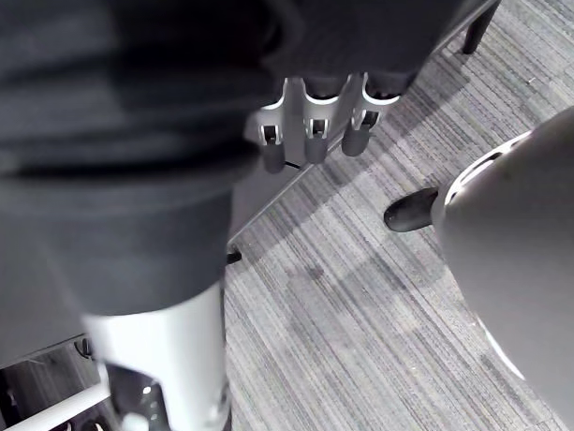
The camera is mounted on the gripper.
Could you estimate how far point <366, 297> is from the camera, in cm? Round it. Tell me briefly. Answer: Along the camera's viewing axis, point <366, 297> is 65 centimetres out.
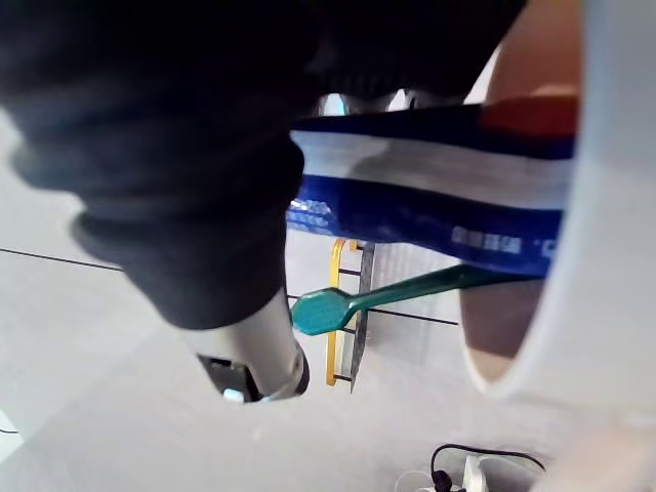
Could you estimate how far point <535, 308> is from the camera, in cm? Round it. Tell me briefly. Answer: Along the camera's viewing axis, point <535, 308> is 10 centimetres out.
